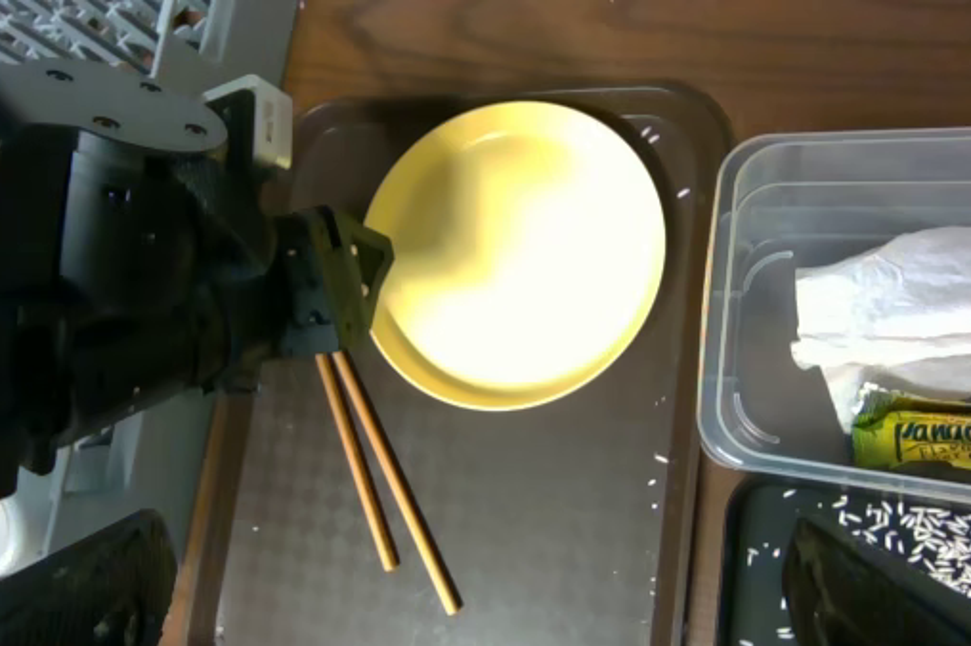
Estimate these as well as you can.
Camera distance of the white napkin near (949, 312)? Reply in plain English.
The depth is 27.4 cm.
Tell me whether the jaws would still fall short of the wooden chopstick near (343, 419) once pushed 10 cm along their axis. Reply YES or NO.
YES
The wooden chopstick near (343, 419): left or right of the hand? Reply in plain English.
Left, as far as I can tell.
